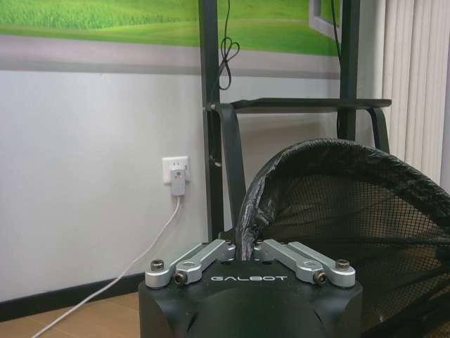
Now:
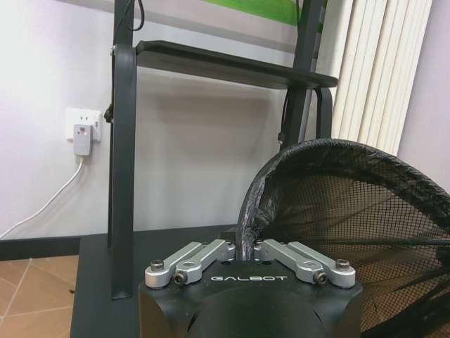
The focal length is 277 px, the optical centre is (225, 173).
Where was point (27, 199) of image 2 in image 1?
[137, 239]
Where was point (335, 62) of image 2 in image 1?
[376, 83]
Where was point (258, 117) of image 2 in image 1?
[313, 139]
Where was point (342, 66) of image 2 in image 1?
[383, 85]
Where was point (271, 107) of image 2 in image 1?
[323, 129]
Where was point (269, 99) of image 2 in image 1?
[320, 122]
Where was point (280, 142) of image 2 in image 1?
hidden
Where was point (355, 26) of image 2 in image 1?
[389, 50]
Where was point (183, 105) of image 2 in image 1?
[252, 139]
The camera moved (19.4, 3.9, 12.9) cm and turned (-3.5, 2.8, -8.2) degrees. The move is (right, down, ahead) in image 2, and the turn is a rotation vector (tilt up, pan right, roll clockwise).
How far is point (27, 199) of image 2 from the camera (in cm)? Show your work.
In image 1: (137, 239)
Lens distortion: small
Corrected for the turn = (137, 239) rotated by (3.5, -2.8, 8.2) degrees = (116, 208)
Disparity in x = 116 − 27 = 89 px
Pixels from centre = 116 − 225 = -109 px
Depth = (focal length × move right − pixels from centre × move ahead) / disparity = (277 × 19.4 − (-109) × 12.9) / 89 = (5373.8 − (-1406.1)) / 89 = 6779.9 / 89 = 76.2 cm
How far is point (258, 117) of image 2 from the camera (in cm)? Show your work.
In image 1: (313, 139)
Lens distortion: small
Corrected for the turn = (313, 139) rotated by (3.5, -2.8, 8.2) degrees = (304, 134)
Disparity in x = 304 − 258 = 46 px
Pixels from centre = 304 − 225 = 79 px
Depth = (focal length × move right − pixels from centre × move ahead) / disparity = (277 × 19.4 − 79 × 12.9) / 46 = (5373.8 − 1019.1) / 46 = 4354.7 / 46 = 94.7 cm
